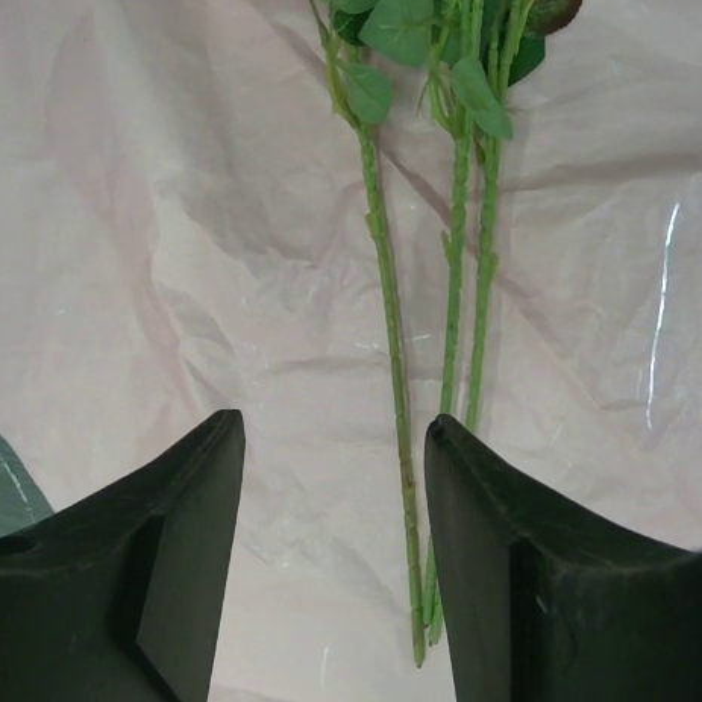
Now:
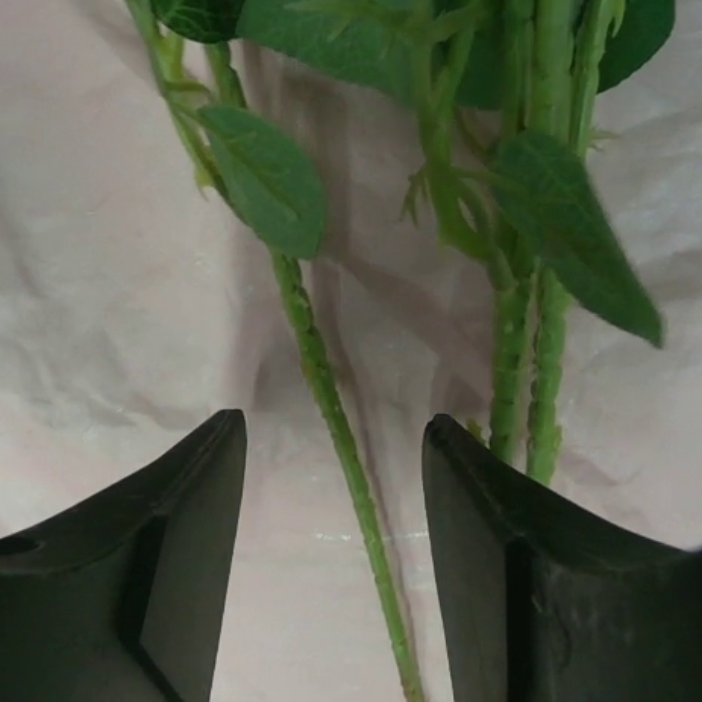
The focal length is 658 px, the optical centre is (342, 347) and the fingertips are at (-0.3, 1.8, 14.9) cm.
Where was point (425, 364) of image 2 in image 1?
[429, 217]
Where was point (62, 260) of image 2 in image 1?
[251, 162]
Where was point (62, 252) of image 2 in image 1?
[252, 158]
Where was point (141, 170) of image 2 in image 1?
[302, 117]
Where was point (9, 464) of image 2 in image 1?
[189, 278]
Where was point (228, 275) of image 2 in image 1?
[335, 171]
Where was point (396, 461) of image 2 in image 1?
[410, 284]
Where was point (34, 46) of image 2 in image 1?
[262, 58]
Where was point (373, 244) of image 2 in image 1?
[408, 158]
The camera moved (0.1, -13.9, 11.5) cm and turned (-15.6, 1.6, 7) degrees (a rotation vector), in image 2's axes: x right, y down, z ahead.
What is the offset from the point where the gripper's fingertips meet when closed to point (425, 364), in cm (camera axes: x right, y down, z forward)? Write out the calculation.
Match in image 1: (429, 217)
Lens distortion: small
With the camera's turn undone = (429, 217) rotated by (15.6, -1.6, -7) degrees = (388, 6)
Disparity in y = 6 - 364 = -358 px
Pixels from centre = 6 - 347 = -341 px
Depth = (focal length × move down - pixels from centre × move ahead) / disparity = (658 × (-13.9) - (-341) × 11.5) / (-358) = (-9146.2 - (-3921.5)) / (-358) = -5224.7 / (-358) = 14.6 cm
Right of the camera = (x - centre x) × depth / focal length = (425 - 342) × 14.6 / 658 = 1.8 cm
Down from the camera = (y - centre y) × depth / focal length = (364 - 347) × 14.6 / 658 = 0.4 cm
Offset = (right, down, depth) - fingertips = (1.8, 0.4, 14.6) - (-0.3, 1.8, 14.9) = (2.1, -1.4, -0.3) cm
Would closing now pinch that exact spot? maybe
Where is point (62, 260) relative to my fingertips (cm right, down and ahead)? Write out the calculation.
Match in image 1: (251, 162)
Lens distortion: small
With the camera's turn undone = (251, 162) rotated by (15.6, -1.6, -7) degrees = (183, -38)
Disparity in y = -38 - 260 = -298 px
Pixels from centre = -38 - 347 = -385 px
Depth = (focal length × move down - pixels from centre × move ahead) / disparity = (658 × (-13.9) - (-385) × 11.5) / (-298) = (-9146.2 - (-4427.5)) / (-298) = -4718.7 / (-298) = 15.8 cm
Right of the camera = (x - centre x) × depth / focal length = (62 - 342) × 15.8 / 658 = -6.7 cm
Down from the camera = (y - centre y) × depth / focal length = (260 - 347) × 15.8 / 658 = -2.1 cm
Offset = (right, down, depth) - fingertips = (-6.7, -2.1, 15.8) - (-0.3, 1.8, 14.9) = (-6.4, -3.9, 0.9) cm
Would closing now pinch that exact spot? no
